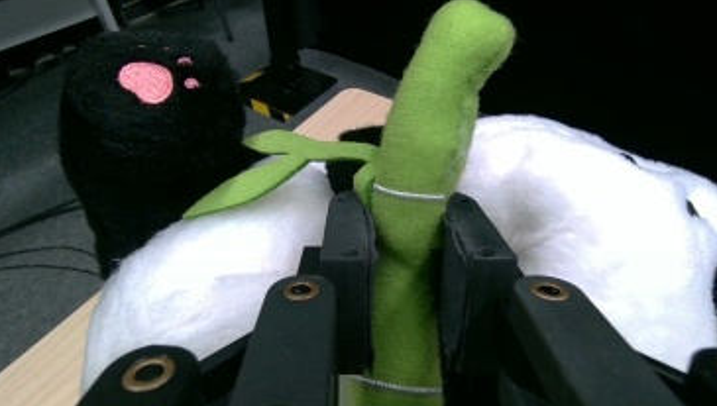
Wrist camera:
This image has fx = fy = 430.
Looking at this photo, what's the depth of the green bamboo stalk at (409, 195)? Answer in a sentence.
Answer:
The distance between the lens and the green bamboo stalk at (409, 195) is 93 mm.
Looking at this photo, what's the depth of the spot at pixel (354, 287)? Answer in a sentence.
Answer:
The distance between the lens and the spot at pixel (354, 287) is 77 mm.
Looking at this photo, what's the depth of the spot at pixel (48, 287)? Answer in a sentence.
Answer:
The distance between the lens and the spot at pixel (48, 287) is 1159 mm.
